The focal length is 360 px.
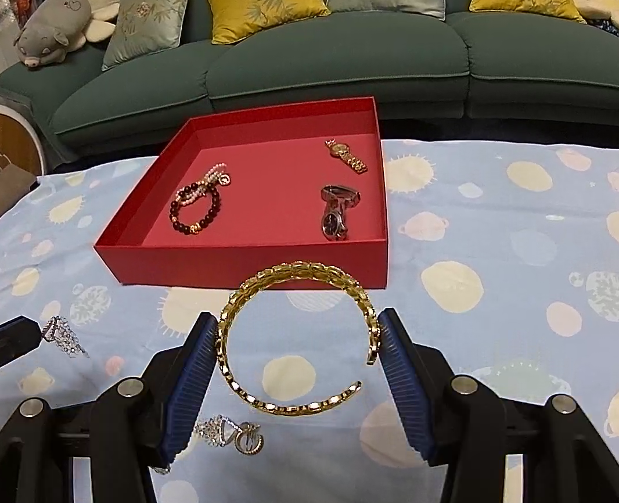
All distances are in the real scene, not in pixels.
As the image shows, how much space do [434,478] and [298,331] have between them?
133 millimetres

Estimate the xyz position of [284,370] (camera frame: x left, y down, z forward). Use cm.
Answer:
(1.5, 7.7, 22.4)

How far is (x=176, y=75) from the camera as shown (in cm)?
91.8

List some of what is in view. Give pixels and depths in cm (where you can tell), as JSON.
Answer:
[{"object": "gold bracelet", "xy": [294, 335]}, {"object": "red tray", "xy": [236, 264], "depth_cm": 25.5}]

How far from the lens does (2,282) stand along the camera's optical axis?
1.094 ft

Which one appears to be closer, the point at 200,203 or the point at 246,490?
the point at 246,490

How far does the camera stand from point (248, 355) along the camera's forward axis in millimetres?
235

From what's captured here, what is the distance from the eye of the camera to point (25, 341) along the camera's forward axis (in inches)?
5.81

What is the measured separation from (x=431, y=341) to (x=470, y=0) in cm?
127.1

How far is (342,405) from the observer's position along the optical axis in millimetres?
201

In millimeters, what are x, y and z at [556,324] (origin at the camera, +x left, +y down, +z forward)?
(-173, 54, 203)

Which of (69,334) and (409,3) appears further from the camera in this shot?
(409,3)

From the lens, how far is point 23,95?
953 millimetres

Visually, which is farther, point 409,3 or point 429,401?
point 409,3

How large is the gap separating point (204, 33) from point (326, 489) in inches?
58.21

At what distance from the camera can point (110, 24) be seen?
117.8cm

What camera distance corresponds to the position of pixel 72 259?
343 mm

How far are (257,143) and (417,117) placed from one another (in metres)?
0.631
